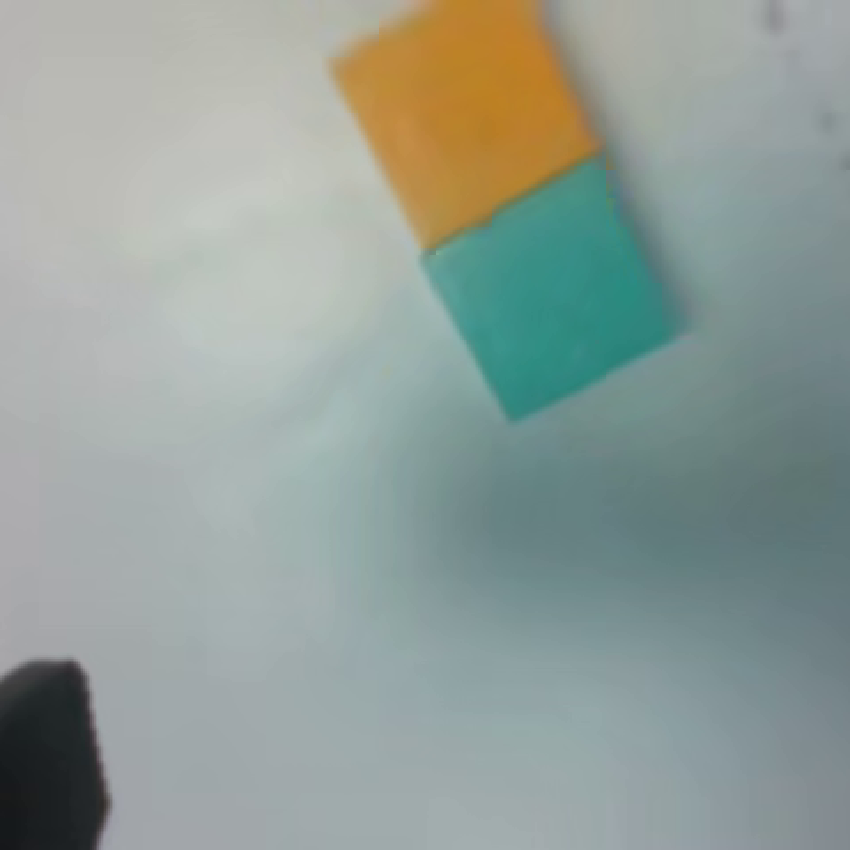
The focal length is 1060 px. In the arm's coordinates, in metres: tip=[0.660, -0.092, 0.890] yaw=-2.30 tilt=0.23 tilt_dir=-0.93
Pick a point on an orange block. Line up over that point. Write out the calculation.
Orange block: at (466, 115)
Where the gripper would land: (479, 459)
Error right in the image ≈ -0.003 m
Error up in the image ≈ 0.080 m
Image right, in the arm's axes = (cos(yaw), sin(yaw)) = (cos(-2.30), sin(-2.30)) = (-0.666, -0.746)
Image up, in the arm's axes = (-sin(yaw), cos(yaw)) = (0.746, -0.666)
Move = error right · image right + error up · image up = -0.003 · (-0.666, -0.746) + 0.080 · (0.746, -0.666) = (0.062, -0.051) m
Target = tip + move = (0.660, -0.092) + (0.062, -0.051) = (0.722, -0.143) m
Length of the move = √(0.062² + (-0.051)²) = 0.080 m
Already lined up (within 0.02 m)? 0.080 ≥ 0.02, so no
